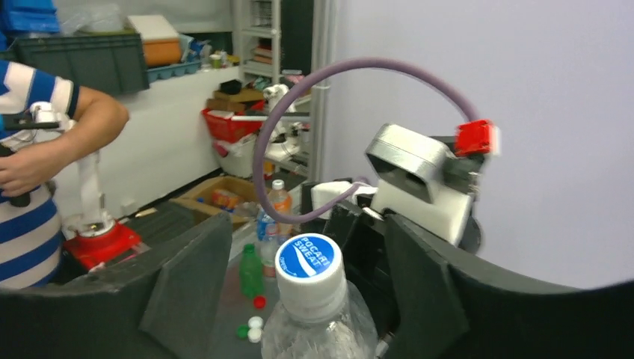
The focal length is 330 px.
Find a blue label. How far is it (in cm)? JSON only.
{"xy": [306, 256], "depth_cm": 14.3}
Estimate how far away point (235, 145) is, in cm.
270.1
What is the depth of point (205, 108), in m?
2.621
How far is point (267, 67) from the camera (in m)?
2.787
